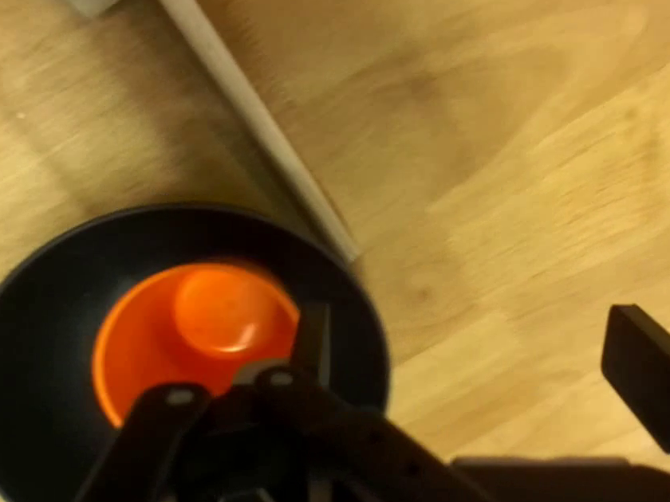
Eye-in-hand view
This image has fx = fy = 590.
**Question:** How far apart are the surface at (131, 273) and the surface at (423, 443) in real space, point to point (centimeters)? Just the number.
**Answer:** 20.4

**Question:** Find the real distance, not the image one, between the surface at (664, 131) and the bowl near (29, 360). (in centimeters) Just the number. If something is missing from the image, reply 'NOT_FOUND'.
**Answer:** 33.4

